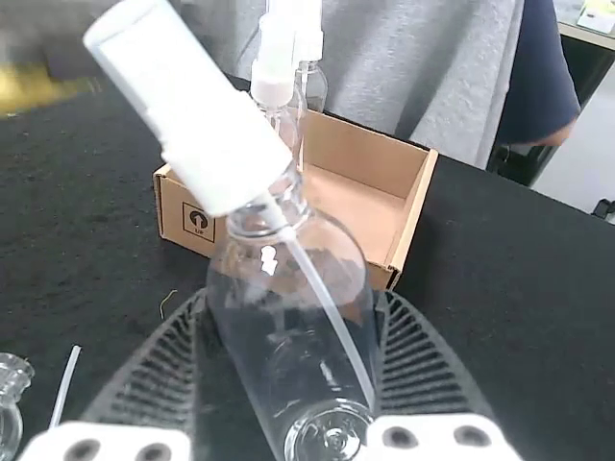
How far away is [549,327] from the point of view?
28.4cm

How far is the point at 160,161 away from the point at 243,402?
20.6 cm

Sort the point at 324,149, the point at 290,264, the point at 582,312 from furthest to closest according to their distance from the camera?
the point at 324,149, the point at 582,312, the point at 290,264

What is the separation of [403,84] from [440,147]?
0.072 meters

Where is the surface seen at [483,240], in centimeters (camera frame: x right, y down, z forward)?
(14.1, 1.2, 33.8)

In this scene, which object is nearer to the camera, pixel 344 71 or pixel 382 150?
pixel 382 150

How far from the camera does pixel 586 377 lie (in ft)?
0.853

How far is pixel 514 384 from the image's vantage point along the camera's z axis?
0.248m

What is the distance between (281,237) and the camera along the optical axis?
10.1 centimetres

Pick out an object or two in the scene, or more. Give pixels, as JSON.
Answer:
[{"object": "clear bottle", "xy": [289, 383]}]

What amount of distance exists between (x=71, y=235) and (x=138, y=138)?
0.119m

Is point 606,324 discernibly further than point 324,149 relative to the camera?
No

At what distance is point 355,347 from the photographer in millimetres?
107

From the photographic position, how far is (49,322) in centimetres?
22.9

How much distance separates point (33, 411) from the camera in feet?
0.645

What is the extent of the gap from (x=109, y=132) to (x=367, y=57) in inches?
9.20

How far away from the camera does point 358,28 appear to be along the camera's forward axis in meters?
0.386

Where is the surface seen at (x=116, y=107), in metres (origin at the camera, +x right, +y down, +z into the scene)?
(-0.167, -0.107, 0.395)
